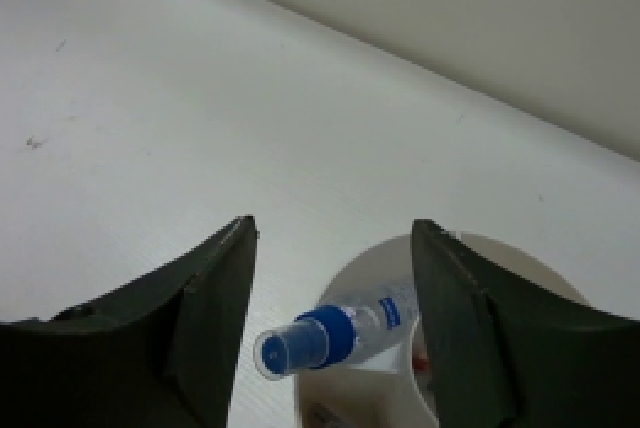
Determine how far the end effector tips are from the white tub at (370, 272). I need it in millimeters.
Distance from the claw tips to the white tub at (370, 272) is estimated at 86 mm.
